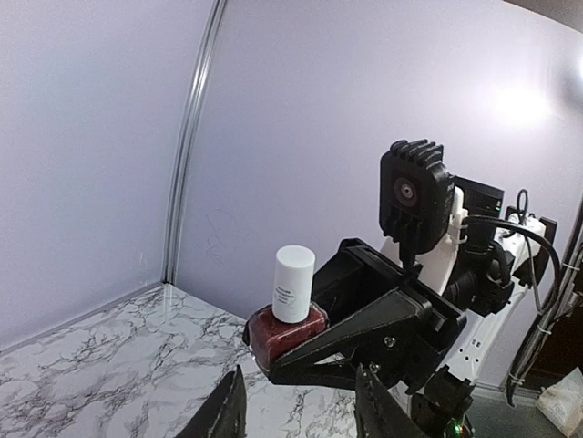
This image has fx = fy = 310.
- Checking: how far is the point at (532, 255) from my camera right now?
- About 36.5 cm
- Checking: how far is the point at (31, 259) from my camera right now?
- About 44.5 cm
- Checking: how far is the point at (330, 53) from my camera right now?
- About 64.4 cm
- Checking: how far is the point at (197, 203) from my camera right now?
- About 82.5 cm
